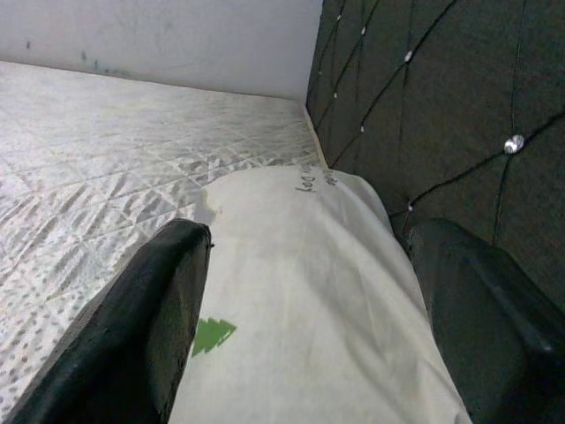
Euclidean the surface at (99, 102)–the surface at (257, 327) - 104.8 centimeters
depth at the surface at (243, 323) - 36.1 centimeters
Euclidean distance the surface at (479, 306) to the surface at (365, 327) - 29.6 centimeters
